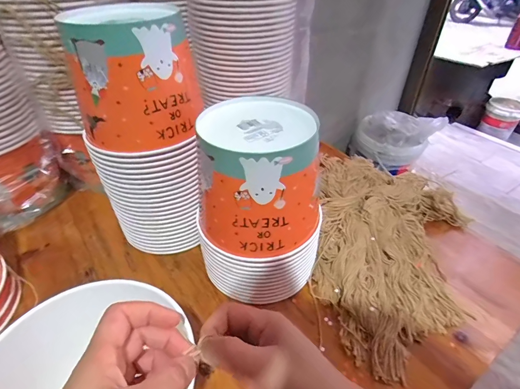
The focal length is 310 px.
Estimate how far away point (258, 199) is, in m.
0.318
